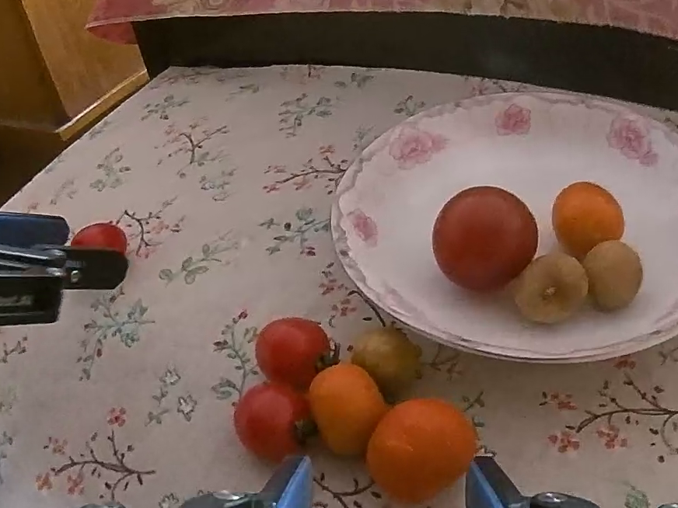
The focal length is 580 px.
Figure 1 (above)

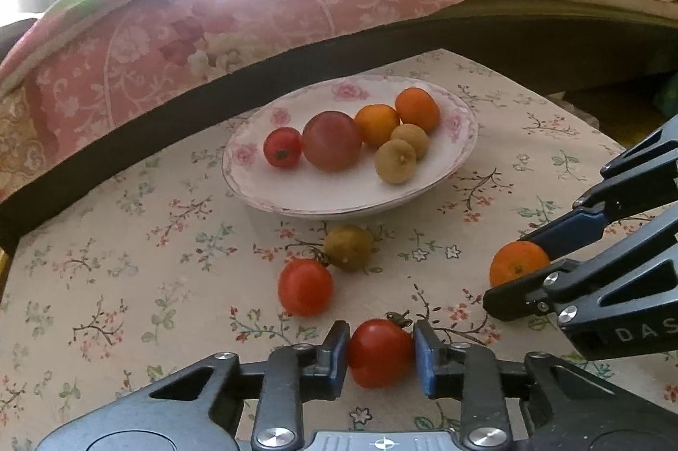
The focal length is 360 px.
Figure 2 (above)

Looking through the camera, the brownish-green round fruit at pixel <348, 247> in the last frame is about 19 centimeters away.
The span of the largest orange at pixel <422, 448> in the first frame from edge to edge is 4 centimeters.
